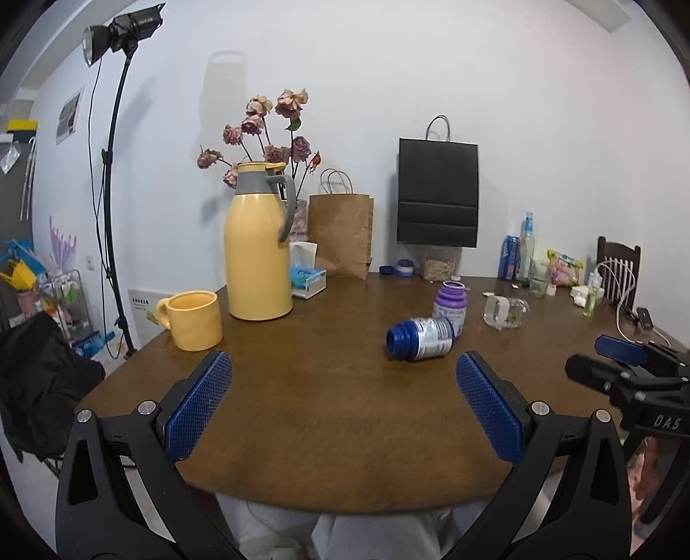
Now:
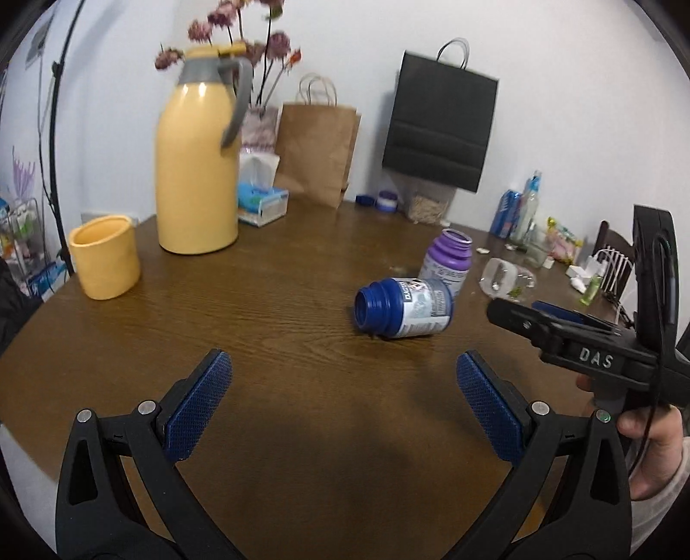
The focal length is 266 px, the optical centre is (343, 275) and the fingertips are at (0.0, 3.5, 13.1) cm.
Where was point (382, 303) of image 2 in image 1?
[404, 336]
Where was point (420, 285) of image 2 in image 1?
[428, 321]
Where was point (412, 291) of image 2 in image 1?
[423, 325]
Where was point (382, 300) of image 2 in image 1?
[404, 334]
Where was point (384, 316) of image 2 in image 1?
[406, 344]
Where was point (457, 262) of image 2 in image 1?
[456, 303]
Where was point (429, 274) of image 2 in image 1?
[437, 315]
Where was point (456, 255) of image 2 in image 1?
[455, 298]
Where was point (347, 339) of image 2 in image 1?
[382, 366]
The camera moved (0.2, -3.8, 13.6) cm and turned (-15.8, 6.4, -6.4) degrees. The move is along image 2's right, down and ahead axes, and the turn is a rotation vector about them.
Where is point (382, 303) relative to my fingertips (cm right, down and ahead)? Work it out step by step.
Match in image 1: (404, 336)
Lens distortion: too large to triangulate
Depth ≈ 25.2 cm
Right of the camera = (x − centre x) × depth / focal length = (382 − 343) × 25.2 / 266 = 3.7 cm
Down from the camera = (y − centre y) × depth / focal length = (303 − 275) × 25.2 / 266 = 2.7 cm
From the fingertips = (right, down, depth) − fingertips = (3.7, 2.7, 25.2) − (0.0, 3.5, 13.1) = (3.7, -0.8, 12.1) cm
Between the fingers? no
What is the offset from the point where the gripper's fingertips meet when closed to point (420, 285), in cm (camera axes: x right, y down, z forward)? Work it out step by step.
Match in image 1: (428, 321)
Lens distortion: too large to triangulate
Depth ≈ 26.7 cm
Right of the camera ≈ 8.0 cm
Down from the camera ≈ 1.1 cm
From the fingertips = (right, down, depth) − fingertips = (8.0, 1.1, 26.7) − (0.0, 3.5, 13.1) = (8.0, -2.4, 13.6) cm
Between the fingers? no
